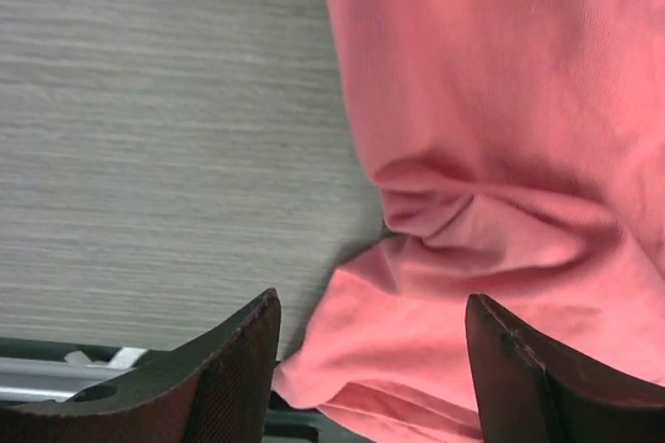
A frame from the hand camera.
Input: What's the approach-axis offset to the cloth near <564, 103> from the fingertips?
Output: 49 millimeters
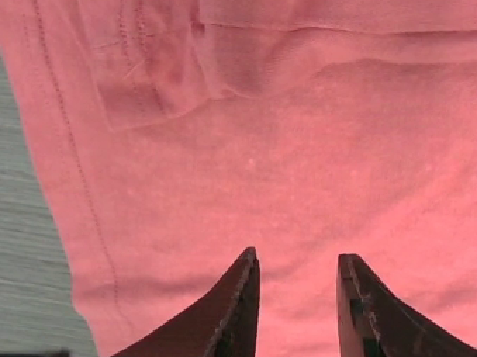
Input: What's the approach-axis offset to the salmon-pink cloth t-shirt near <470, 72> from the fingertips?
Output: 71 millimeters
